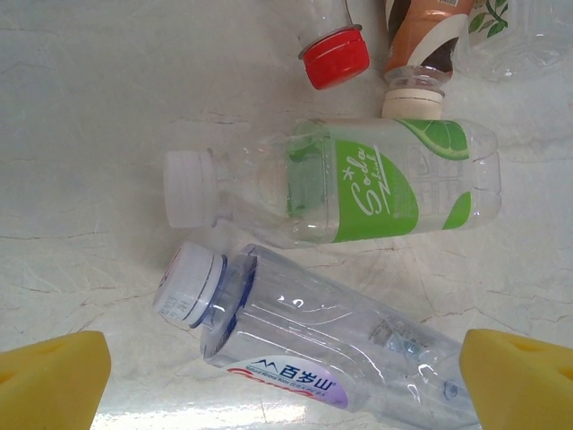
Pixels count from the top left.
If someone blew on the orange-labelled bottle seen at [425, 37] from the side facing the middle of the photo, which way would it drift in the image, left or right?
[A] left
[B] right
B
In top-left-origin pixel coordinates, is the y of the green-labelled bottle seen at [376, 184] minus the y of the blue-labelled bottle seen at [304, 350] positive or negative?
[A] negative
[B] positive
A
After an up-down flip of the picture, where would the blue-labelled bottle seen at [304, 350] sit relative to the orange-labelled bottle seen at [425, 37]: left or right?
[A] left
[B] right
A
